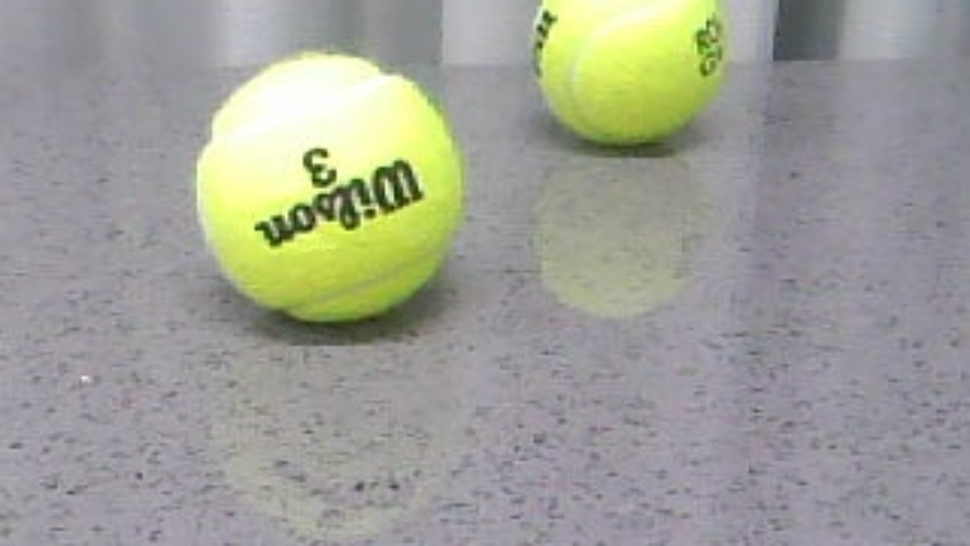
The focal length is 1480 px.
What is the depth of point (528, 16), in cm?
65.6
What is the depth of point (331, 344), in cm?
38.2
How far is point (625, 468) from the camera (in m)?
0.320
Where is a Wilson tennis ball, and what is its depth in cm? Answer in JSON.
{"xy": [328, 186], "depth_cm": 35.9}
